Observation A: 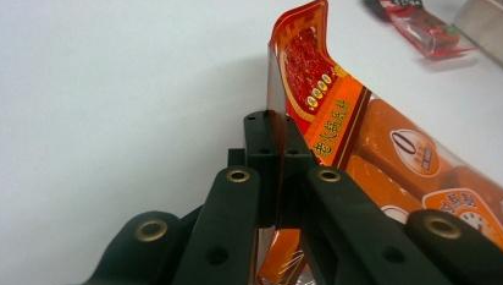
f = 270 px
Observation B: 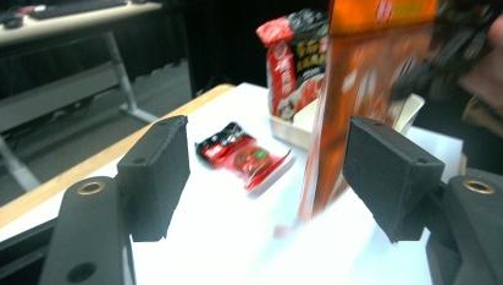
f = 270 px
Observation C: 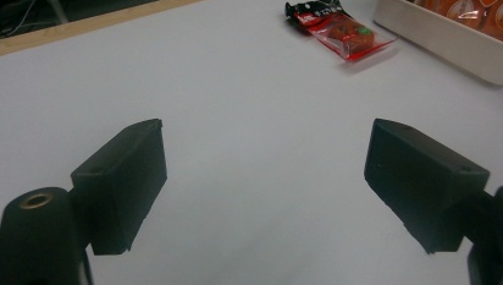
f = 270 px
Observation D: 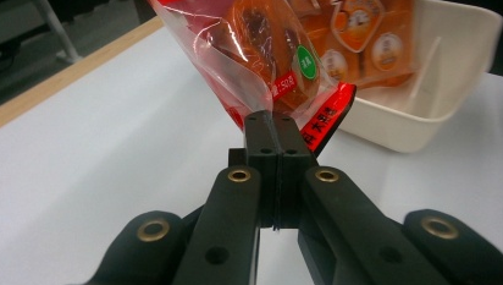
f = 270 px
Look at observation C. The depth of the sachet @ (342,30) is 14.5 in.
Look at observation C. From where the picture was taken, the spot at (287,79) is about 12.7 in away.
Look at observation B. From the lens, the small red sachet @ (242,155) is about 17.6 in away.
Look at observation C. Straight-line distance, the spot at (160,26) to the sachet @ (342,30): 10.0 in.
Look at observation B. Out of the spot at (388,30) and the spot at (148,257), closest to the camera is the spot at (388,30).
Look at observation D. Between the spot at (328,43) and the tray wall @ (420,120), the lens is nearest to the tray wall @ (420,120).
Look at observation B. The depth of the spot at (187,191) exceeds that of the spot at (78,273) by 14.3 in.
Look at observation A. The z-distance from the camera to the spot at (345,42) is 11.5 in.
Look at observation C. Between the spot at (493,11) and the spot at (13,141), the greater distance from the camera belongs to the spot at (493,11).
